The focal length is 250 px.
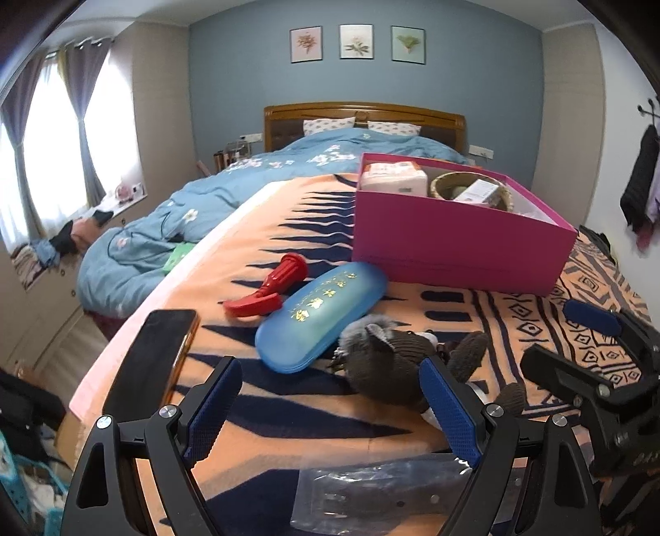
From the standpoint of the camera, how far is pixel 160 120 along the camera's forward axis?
162.7 centimetres

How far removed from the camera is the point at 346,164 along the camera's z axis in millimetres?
1101

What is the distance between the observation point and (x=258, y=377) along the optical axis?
19.5 centimetres

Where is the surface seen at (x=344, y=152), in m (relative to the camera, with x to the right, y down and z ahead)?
(0.075, -0.813, 1.346)

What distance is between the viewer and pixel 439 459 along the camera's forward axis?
0.13m

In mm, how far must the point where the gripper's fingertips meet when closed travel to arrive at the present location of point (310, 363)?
72

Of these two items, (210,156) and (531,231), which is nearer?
(531,231)

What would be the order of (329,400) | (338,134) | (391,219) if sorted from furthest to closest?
1. (338,134)
2. (391,219)
3. (329,400)

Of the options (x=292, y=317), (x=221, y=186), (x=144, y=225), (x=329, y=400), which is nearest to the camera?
(x=329, y=400)

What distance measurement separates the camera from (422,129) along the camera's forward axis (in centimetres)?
173.2

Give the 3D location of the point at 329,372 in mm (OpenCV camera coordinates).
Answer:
(-2, 67, 200)

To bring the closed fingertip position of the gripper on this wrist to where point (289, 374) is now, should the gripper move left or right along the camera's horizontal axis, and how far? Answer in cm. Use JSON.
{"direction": "left", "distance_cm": 3.4}

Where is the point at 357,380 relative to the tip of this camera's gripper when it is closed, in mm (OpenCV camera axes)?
(17, 24, 27)

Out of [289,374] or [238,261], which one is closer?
[289,374]

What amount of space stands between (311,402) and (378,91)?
2.37m

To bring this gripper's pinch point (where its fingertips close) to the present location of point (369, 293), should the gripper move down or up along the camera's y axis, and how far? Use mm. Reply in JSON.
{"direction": "up", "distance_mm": 32}

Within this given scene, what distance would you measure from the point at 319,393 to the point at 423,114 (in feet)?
7.56

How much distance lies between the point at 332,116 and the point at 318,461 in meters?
2.33

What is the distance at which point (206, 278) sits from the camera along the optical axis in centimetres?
30.2

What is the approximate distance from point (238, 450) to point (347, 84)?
8.052 feet

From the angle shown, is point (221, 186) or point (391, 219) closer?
point (391, 219)

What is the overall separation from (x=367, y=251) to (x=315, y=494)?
232 millimetres

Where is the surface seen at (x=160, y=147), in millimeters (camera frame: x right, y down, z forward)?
(-1673, -1391, 1769)

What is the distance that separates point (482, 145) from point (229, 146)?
8.045 ft

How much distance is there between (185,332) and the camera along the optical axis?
223mm

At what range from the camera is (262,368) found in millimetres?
203

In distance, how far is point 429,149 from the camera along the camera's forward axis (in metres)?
1.47
